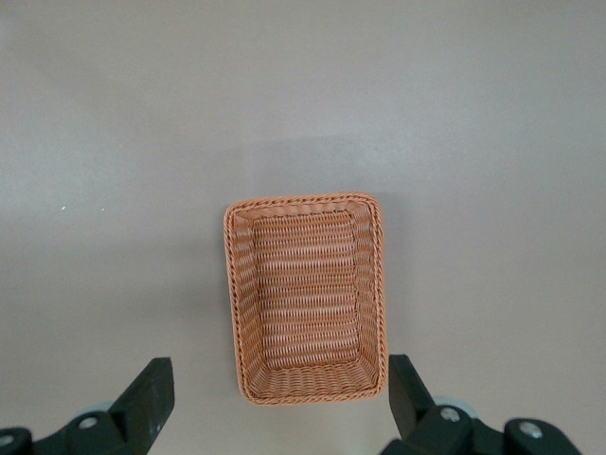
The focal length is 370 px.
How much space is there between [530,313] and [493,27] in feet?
1.57

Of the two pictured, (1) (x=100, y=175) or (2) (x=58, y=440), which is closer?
(2) (x=58, y=440)

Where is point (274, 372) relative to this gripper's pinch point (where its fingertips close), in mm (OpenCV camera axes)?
(-44, 192, 481)

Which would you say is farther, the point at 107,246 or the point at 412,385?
the point at 107,246

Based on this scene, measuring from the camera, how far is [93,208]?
62.3 centimetres

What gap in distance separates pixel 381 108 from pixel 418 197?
15.8cm

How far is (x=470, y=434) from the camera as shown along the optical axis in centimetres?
9.7

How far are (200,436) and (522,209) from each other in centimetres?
69.3

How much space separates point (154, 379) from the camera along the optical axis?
0.13 m

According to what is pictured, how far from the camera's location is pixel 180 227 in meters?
0.62

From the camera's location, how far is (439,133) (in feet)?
1.96

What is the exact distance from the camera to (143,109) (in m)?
0.60

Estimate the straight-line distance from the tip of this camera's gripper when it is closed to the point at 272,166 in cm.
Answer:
47.6

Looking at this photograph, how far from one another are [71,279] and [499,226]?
2.438ft

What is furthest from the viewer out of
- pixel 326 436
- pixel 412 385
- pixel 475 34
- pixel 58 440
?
pixel 326 436

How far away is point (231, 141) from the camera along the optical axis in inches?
23.80

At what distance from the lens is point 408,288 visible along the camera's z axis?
630mm

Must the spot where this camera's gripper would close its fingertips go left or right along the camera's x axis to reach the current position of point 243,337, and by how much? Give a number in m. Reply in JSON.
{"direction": "left", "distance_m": 0.088}

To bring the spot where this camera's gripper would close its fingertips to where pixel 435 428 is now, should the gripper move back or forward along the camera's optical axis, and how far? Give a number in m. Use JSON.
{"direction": "back", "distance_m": 0.066}

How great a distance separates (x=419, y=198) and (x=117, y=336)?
57.7cm

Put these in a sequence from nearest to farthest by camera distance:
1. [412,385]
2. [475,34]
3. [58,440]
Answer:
[58,440] < [412,385] < [475,34]

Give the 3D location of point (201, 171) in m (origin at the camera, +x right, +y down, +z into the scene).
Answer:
(-0.174, -0.097, 0.612)

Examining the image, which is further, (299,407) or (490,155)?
(299,407)

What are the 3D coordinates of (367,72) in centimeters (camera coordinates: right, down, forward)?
(10.0, -25.2, 58.7)

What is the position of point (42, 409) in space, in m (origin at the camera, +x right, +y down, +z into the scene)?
(-0.482, 0.329, 0.664)

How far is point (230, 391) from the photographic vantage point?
652 mm

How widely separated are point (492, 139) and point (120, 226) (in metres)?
0.64
